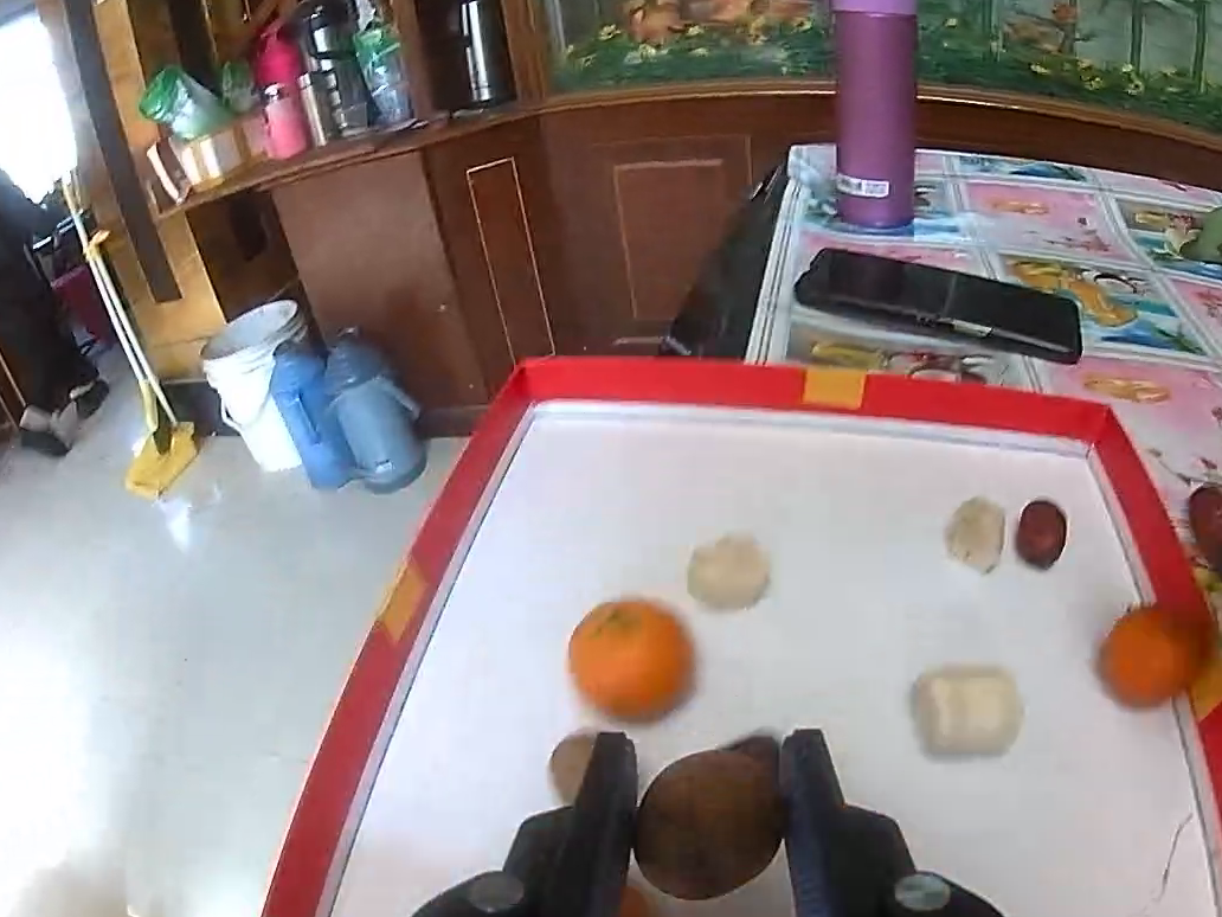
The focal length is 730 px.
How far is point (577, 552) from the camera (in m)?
0.258
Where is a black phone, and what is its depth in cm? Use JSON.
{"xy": [889, 292], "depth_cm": 39.9}
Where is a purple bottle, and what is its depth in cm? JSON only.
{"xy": [876, 7], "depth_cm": 38.7}
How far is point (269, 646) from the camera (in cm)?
127.5
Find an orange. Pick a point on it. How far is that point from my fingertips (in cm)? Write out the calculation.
Where the fingertips would meet: pixel (703, 755), depth: about 13.1 cm
Orange: pixel (632, 655), depth: about 19.3 cm
Forward = object depth - fingertip depth = 19.3 - 13.1 = 6.2 cm
Right of the fingertips: about -1.9 cm
Down from the fingertips: about -1.1 cm
Straight-line distance = sqrt(forward^2 + right^2 + down^2) = sqrt(6.2^2 + (-1.9)^2 + (-1.1)^2) = 6.6 cm
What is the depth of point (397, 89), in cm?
122.8
